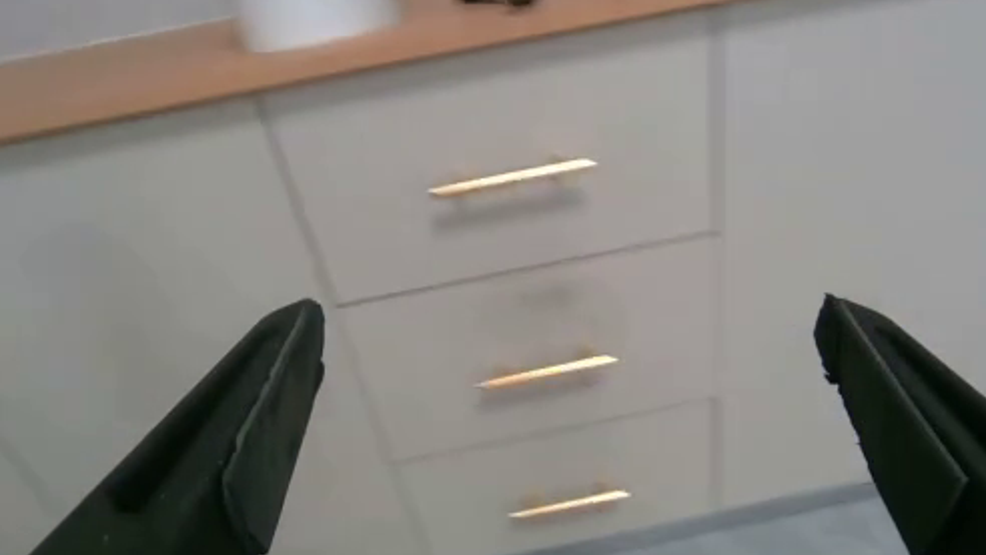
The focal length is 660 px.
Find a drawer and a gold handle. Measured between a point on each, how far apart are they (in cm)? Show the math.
Drawer: at (594, 95), depth: about 59.1 cm
Gold handle: at (562, 169), depth: about 61.1 cm
Gap in the image plane: about 6.8 cm
Depth gap = 61.1 - 59.1 = 2.0 cm
Distance = sqrt(gap in the image plane^2 + depth gap^2) = sqrt(6.8^2 + 2.0^2) = 7.1 cm
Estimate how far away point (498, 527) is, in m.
0.898
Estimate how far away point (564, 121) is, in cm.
60.0
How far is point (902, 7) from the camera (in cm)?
58.7
